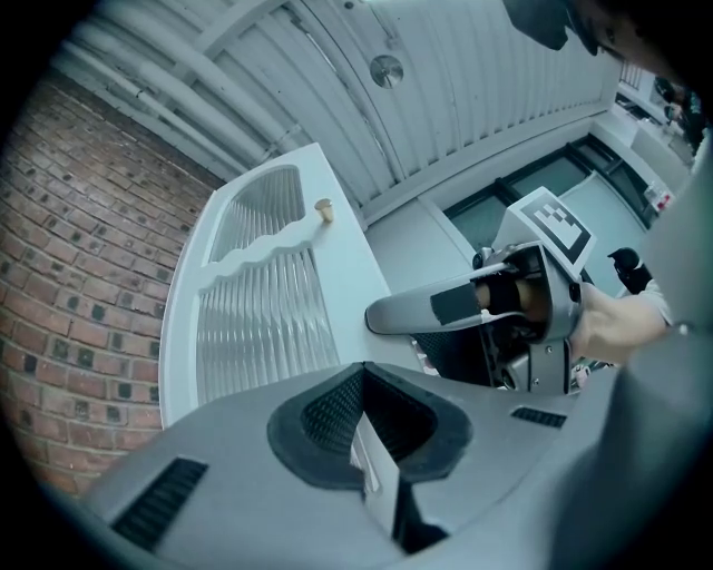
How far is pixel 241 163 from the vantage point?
707 millimetres

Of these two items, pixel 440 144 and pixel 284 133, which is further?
pixel 440 144

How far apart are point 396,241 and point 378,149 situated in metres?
0.84

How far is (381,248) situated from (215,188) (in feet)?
4.39

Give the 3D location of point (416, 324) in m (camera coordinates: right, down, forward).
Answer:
(0.035, 0.026, 0.100)

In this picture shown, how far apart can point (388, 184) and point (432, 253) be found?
34.40 inches

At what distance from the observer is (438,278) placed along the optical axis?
1234mm

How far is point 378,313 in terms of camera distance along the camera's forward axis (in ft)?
0.37

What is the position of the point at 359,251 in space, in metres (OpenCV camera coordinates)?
(0.000, -0.031, 0.163)

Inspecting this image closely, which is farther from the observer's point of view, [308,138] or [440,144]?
[440,144]

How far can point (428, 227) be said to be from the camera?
1397 millimetres

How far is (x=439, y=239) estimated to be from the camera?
1.32 meters

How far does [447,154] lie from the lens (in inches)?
54.66

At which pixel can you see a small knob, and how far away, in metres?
(324, 207), 0.175 metres

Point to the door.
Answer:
(262, 293)

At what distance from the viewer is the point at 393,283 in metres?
1.40

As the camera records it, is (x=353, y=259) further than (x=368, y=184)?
No

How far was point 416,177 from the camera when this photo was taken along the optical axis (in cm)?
150.0

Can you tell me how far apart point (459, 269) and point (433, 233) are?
0.40 meters
